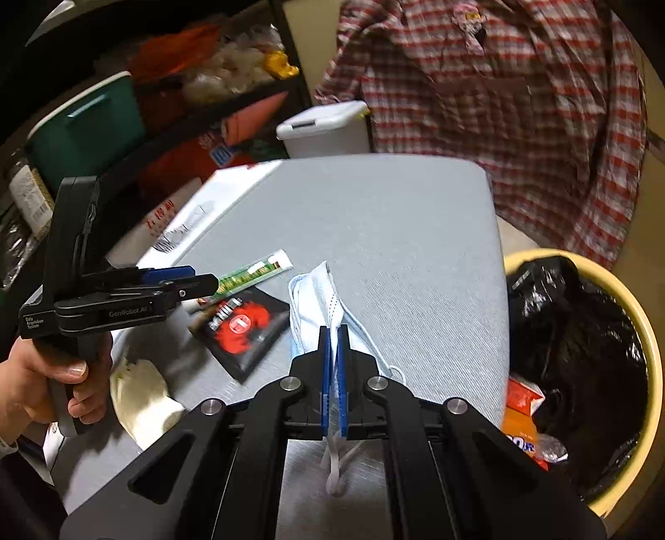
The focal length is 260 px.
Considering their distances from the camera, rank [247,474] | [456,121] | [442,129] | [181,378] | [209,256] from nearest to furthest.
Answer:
[247,474] → [181,378] → [209,256] → [456,121] → [442,129]

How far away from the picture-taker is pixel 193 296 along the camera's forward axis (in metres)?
0.184

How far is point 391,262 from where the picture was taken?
0.702 ft

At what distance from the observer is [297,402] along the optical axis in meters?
0.074

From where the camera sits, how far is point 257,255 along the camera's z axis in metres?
0.265

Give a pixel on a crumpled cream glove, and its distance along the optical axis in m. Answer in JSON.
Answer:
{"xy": [141, 394], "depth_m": 0.148}

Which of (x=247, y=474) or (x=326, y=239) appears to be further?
(x=326, y=239)

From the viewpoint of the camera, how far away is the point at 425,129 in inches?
25.48

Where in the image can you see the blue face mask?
[320, 307]

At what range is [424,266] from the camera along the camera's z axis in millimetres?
202

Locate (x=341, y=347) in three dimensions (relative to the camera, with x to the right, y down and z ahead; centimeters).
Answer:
(0.4, 3.1, 10.3)

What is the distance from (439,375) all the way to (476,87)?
67.2cm

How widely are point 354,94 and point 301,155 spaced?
263 mm

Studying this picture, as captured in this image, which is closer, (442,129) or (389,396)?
(389,396)

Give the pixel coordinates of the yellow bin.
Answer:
[653,374]

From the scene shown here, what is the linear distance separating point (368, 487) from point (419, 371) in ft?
0.259

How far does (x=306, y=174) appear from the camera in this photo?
38.0 centimetres

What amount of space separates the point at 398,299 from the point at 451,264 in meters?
0.057

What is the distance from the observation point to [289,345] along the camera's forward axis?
0.592ft

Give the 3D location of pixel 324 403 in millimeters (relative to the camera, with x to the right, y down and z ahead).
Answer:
(-3, 42, 75)
